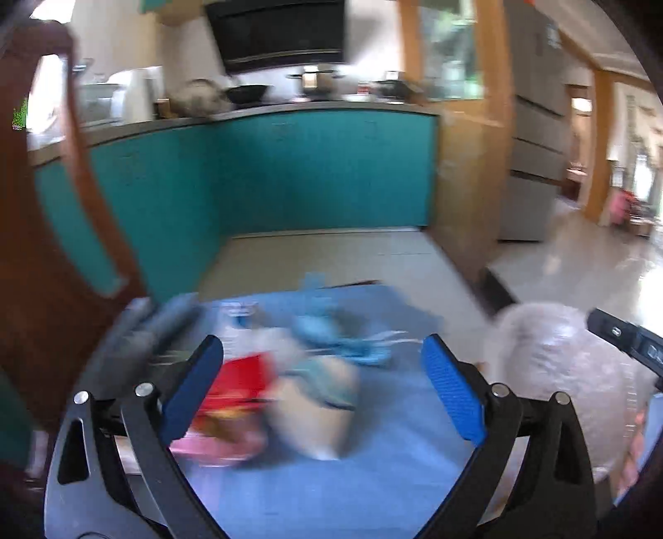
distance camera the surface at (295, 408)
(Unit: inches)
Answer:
7.3 inches
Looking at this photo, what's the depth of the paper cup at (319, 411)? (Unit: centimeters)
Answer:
19.4 centimeters
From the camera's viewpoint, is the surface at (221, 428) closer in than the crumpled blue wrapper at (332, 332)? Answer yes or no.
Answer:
yes
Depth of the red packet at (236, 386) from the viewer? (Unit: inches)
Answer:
7.0 inches
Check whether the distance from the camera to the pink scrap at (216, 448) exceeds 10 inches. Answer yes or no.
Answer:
no
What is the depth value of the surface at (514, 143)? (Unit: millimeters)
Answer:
1032 millimeters
